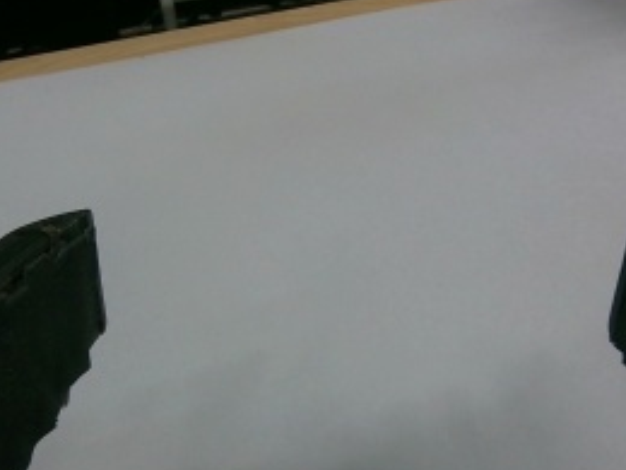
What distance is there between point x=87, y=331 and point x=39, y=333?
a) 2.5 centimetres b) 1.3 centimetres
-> b
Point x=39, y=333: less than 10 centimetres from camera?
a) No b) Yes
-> b
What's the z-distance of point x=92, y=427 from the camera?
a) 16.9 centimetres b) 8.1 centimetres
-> a
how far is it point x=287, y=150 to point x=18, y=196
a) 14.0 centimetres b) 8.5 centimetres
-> a
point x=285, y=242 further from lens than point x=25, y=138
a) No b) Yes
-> a
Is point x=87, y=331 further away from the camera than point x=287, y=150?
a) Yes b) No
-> b
